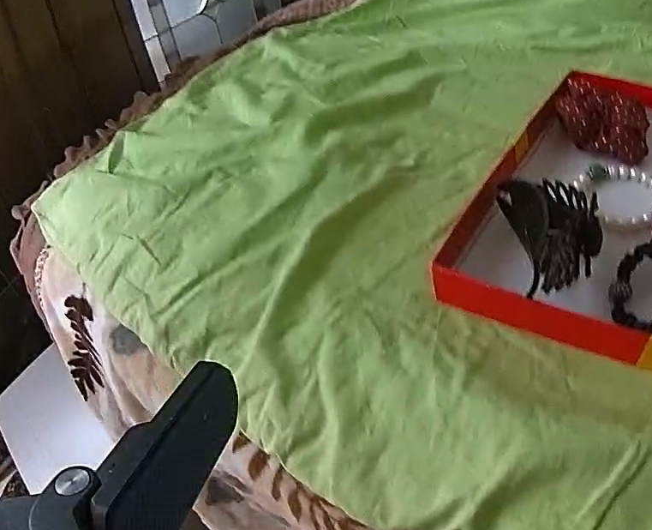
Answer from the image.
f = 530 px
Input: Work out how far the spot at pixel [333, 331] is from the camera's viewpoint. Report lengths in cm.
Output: 29.0
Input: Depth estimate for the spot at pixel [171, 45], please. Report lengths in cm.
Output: 97.7
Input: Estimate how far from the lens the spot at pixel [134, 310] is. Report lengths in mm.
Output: 360
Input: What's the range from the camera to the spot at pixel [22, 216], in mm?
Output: 567
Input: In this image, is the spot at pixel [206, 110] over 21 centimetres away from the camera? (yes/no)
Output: Yes
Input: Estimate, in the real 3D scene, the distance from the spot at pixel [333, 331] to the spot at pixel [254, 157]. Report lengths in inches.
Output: 7.9
